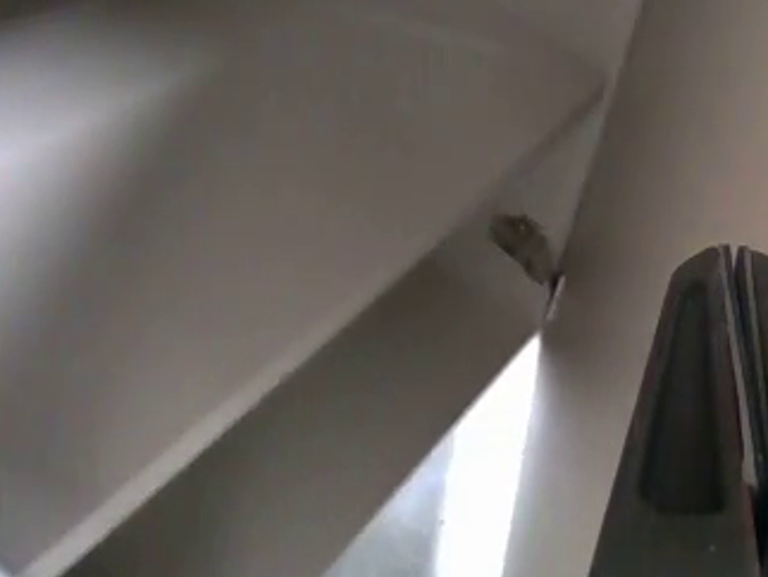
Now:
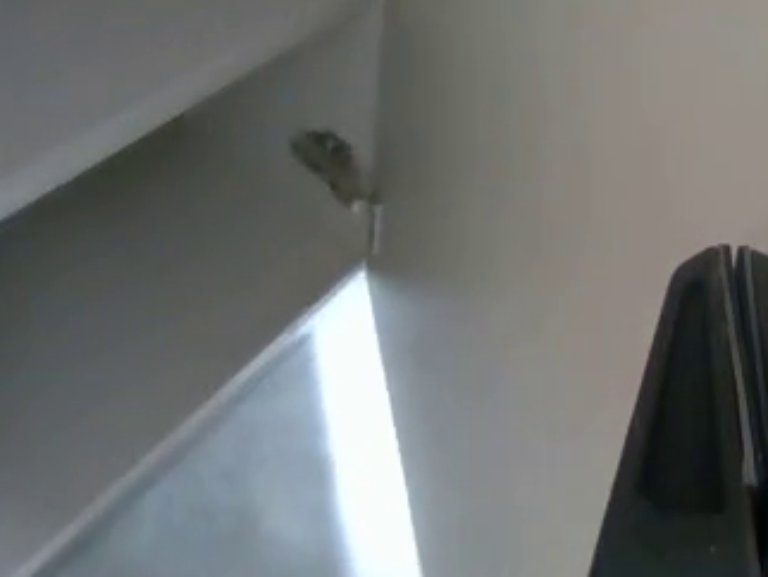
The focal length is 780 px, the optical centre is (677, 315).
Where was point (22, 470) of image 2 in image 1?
[282, 533]
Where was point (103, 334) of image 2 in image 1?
[337, 408]
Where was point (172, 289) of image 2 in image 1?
[390, 366]
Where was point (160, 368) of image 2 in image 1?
[385, 439]
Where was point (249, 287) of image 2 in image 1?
[452, 363]
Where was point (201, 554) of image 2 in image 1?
out of view
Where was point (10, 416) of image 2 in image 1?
[269, 483]
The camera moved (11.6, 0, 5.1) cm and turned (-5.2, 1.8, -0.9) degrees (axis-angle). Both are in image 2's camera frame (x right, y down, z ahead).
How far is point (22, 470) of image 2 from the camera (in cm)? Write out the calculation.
In image 1: (282, 533)
Lens distortion: too large to triangulate
Estimated depth ≈ 46.5 cm
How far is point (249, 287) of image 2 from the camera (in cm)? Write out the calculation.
In image 1: (452, 363)
Lens distortion: small
With the camera's turn undone = (452, 363) rotated by (5.2, -1.8, 0.9) degrees = (425, 288)
Parallax in x = 425 - 249 = 176 px
Pixels from centre = 425 - 677 = -252 px
Depth = (focal length × move right - pixels from centre × move ahead) / parallax = (780 × 11.6 - (-252) × 5.1) / 176 = (9048 - (-1285.2)) / 176 = 10333.2 / 176 = 58.7 cm
